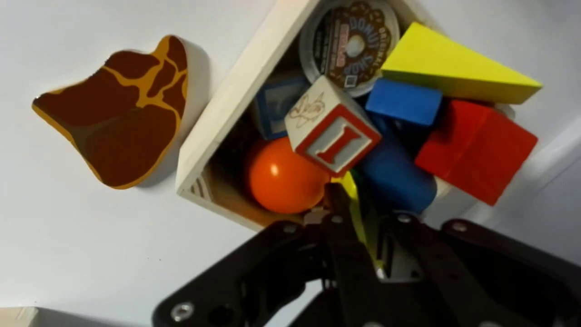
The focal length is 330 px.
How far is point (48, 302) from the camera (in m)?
0.226
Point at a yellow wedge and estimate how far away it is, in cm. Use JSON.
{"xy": [450, 63], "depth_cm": 13.8}
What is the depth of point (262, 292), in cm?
10.5
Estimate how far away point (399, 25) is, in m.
0.163
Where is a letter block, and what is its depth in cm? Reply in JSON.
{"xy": [333, 126], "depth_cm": 14.3}
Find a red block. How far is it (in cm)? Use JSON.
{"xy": [476, 150], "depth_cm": 15.1}
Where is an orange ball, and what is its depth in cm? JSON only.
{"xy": [284, 177], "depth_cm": 16.9}
